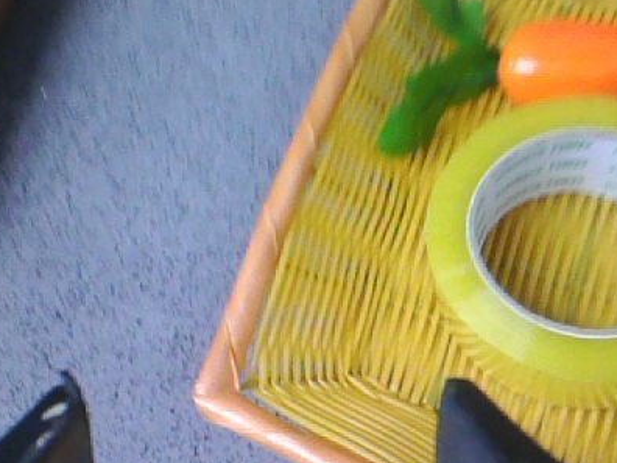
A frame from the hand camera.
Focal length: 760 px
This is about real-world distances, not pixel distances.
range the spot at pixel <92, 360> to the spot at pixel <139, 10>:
0.219 metres
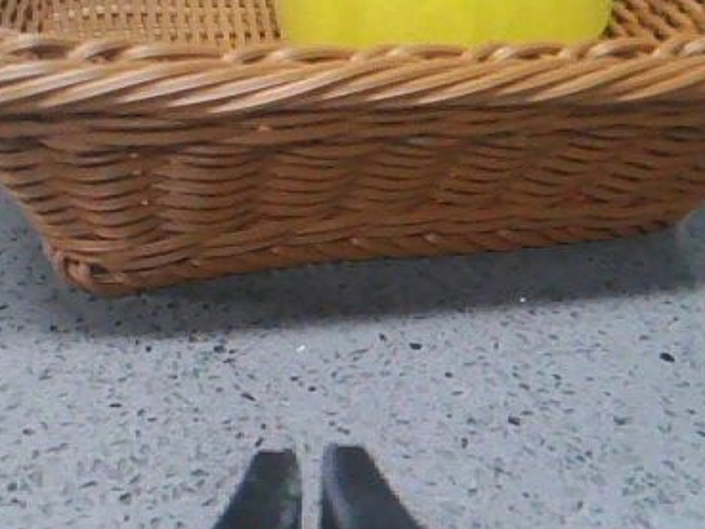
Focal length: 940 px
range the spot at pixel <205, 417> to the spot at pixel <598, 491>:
0.078 metres
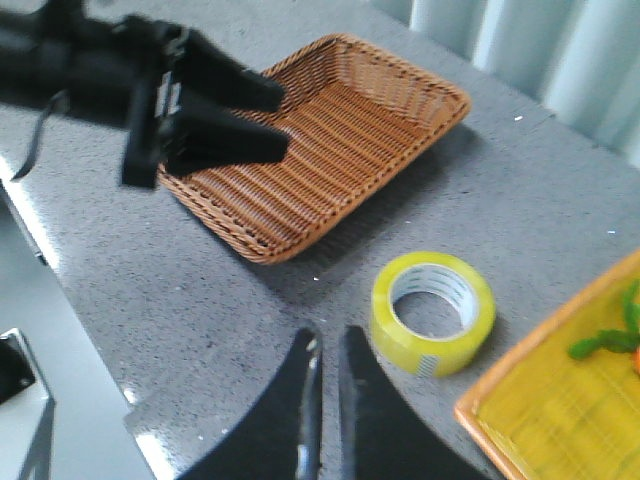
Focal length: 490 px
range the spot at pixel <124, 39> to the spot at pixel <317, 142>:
0.376 metres
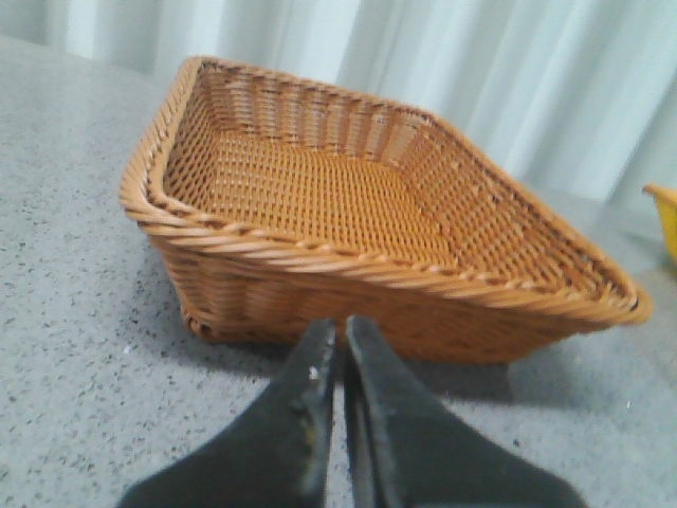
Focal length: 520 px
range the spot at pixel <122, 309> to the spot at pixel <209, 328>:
0.040 metres
